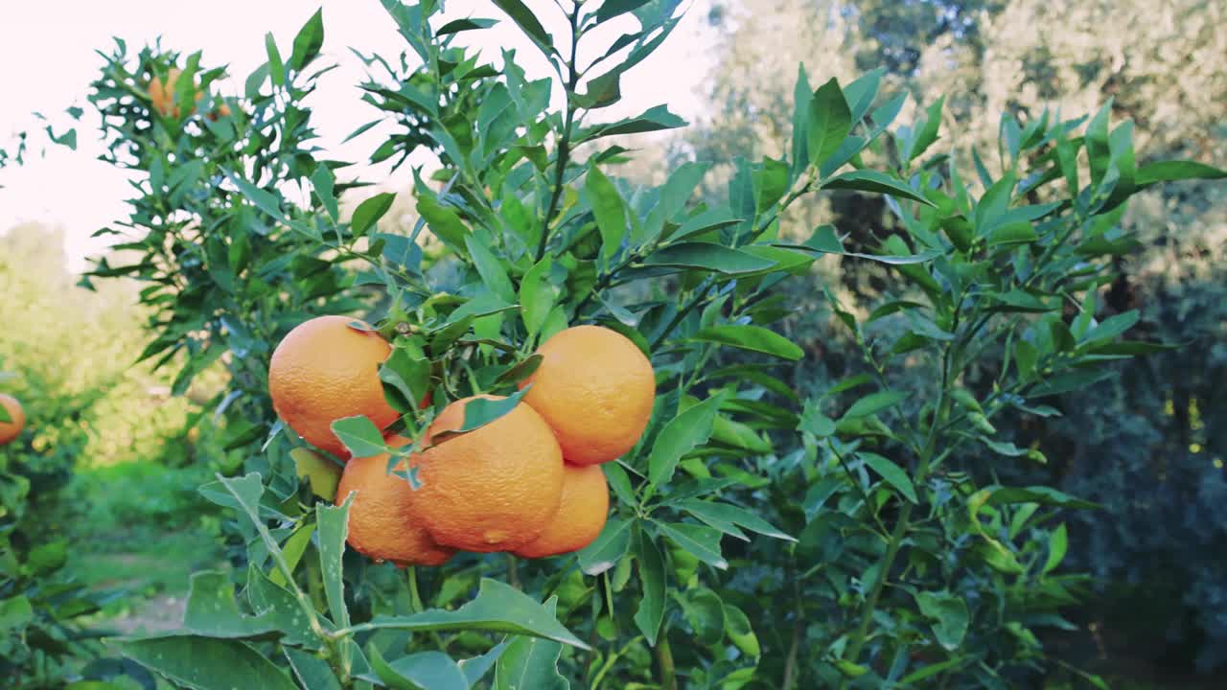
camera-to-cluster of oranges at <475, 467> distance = 491 mm
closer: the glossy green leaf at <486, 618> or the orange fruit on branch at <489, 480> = The glossy green leaf
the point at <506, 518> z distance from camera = 498 mm
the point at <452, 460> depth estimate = 496 mm
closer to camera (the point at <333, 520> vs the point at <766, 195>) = The point at <333, 520>
